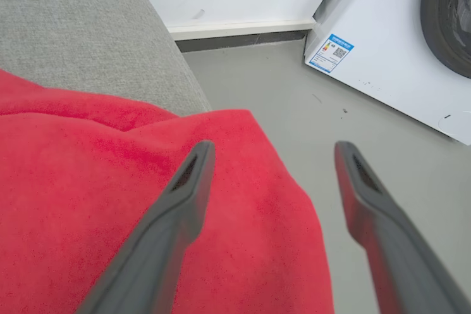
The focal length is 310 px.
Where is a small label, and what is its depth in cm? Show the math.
Location: (336, 47)
Edges: (319, 68), (342, 40)
Size in the image = sqrt((342 - 319)^2 + (68 - 40)^2) = 36 px
True size ≈ 9.8 cm
Distance from the camera = focal length * true size / size in the image = 310 * 9.8 / 36 = 84.4 cm
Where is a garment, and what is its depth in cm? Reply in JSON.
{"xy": [21, 177], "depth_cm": 12.0}
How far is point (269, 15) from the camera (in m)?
0.744
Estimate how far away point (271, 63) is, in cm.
83.0
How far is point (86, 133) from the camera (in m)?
0.136
